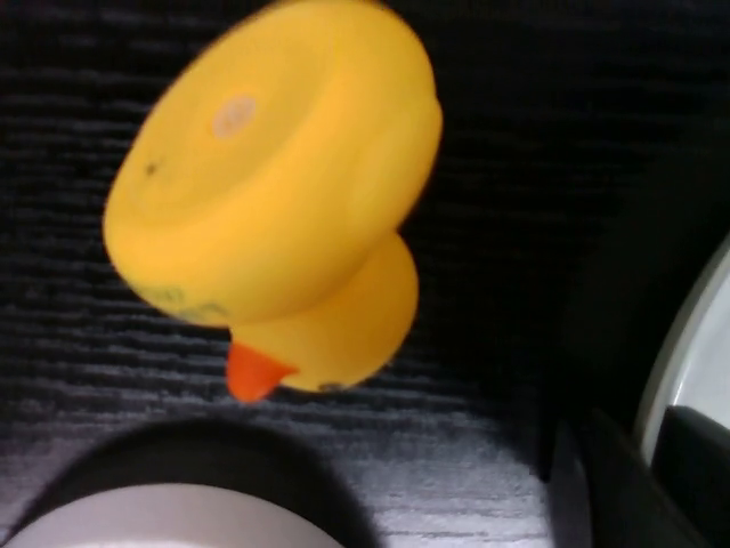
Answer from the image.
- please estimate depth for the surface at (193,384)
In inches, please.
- Approximately 5.3 in
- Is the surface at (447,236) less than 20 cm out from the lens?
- Yes
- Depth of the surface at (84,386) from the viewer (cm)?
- Approximately 13.5 cm
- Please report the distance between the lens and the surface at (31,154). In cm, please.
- Approximately 12.7 cm
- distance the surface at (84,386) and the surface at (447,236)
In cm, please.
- Approximately 7.6 cm
